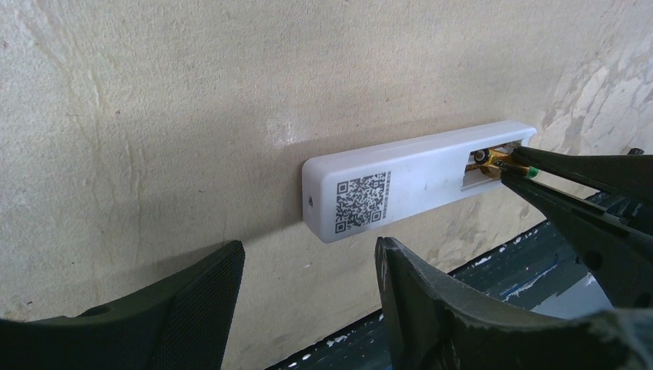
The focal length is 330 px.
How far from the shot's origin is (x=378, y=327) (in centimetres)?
22.9

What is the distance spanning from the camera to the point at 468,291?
0.292ft

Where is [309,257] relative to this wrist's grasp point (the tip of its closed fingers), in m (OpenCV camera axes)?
(-0.004, 0.012, 0.026)

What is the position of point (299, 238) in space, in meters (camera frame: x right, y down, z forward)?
(-0.016, 0.025, 0.166)

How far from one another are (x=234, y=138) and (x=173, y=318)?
0.235 ft

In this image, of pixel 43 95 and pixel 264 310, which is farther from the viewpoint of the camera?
pixel 264 310

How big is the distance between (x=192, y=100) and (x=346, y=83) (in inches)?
2.53

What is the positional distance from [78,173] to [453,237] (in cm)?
21.8

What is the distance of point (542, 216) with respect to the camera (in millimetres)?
299

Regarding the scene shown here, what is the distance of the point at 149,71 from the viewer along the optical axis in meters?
0.107

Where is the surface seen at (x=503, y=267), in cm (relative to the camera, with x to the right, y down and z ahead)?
(15.2, 7.0, 29.1)

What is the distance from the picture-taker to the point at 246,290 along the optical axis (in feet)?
0.532

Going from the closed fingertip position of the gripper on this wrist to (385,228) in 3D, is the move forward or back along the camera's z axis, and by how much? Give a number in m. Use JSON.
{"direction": "forward", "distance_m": 0.047}

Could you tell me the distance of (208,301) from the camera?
0.102 m

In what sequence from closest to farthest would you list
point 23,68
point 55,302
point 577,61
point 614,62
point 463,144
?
point 23,68, point 55,302, point 463,144, point 577,61, point 614,62

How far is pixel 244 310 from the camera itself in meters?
0.166

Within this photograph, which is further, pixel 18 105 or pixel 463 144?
pixel 463 144

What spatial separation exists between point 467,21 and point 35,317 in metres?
0.224

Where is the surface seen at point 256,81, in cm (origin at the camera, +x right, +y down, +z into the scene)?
(-2.8, -4.0, 12.5)

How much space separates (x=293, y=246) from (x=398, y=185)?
2.35 inches

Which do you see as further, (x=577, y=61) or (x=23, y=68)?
(x=577, y=61)

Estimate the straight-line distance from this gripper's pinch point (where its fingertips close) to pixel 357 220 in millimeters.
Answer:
22

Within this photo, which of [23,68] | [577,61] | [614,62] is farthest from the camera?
[614,62]

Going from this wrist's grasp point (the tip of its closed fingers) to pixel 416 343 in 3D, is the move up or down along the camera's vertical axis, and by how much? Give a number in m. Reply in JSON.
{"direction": "down", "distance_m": 0.024}

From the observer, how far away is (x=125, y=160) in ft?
0.372

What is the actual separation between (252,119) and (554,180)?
0.269m

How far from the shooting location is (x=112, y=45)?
100 mm
